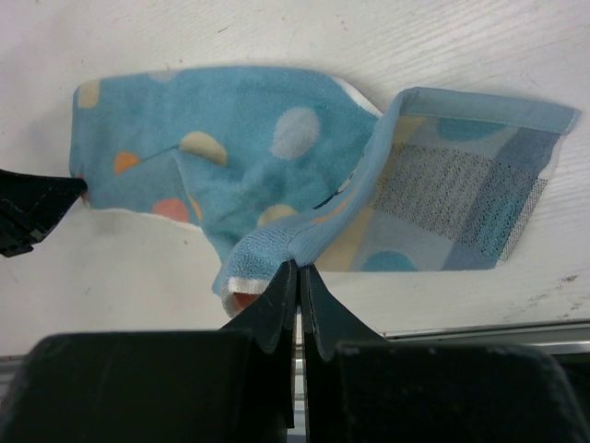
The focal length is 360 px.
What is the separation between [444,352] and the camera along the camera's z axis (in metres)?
0.033

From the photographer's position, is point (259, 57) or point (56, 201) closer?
point (259, 57)

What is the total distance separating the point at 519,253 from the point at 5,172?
1.369ft

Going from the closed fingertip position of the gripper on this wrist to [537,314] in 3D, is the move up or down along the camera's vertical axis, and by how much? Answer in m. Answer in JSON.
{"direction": "down", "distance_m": 0.044}

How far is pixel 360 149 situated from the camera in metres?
0.266

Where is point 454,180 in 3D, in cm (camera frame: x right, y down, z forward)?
(10.4, -3.2, 24.9)

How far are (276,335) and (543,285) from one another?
0.246 metres

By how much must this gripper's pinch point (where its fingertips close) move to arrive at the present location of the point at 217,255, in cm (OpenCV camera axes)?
(-8.1, 0.9, 20.1)

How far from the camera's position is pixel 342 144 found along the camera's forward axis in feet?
0.886

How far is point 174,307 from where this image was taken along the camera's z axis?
1.297ft

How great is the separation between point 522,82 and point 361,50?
0.338ft

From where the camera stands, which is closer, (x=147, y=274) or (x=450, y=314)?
(x=450, y=314)

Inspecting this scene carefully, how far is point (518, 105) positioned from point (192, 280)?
1.040 ft

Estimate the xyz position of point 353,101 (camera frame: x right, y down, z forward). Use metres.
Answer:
(0.036, -0.088, 0.256)

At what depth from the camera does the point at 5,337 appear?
562 mm

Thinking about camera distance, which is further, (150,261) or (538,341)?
(150,261)

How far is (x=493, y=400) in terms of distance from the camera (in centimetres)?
3.0

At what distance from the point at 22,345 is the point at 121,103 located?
1.473 feet

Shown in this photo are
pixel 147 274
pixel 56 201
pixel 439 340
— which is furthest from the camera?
pixel 147 274

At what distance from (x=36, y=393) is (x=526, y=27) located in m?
0.270

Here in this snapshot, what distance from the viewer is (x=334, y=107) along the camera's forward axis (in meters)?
0.263

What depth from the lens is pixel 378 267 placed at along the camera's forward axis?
0.289 meters

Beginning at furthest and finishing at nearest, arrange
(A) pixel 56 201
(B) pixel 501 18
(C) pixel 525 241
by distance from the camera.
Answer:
(A) pixel 56 201, (C) pixel 525 241, (B) pixel 501 18

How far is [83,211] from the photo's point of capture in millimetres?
404

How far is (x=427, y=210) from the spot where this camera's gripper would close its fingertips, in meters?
0.148

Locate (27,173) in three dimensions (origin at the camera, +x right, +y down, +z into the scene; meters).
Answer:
(-0.323, -0.064, 0.420)

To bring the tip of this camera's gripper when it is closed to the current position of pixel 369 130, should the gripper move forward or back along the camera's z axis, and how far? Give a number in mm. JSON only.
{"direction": "forward", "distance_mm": 109}
